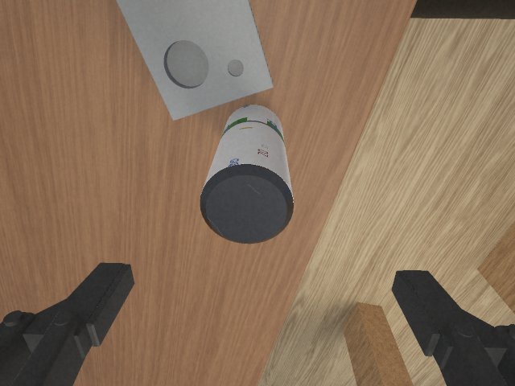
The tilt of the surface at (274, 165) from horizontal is 90 degrees.
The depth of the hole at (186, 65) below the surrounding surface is 1 cm.
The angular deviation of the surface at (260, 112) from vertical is 0 degrees.
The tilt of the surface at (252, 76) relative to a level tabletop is 0 degrees.
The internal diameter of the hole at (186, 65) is 4 cm.
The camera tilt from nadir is 30 degrees.
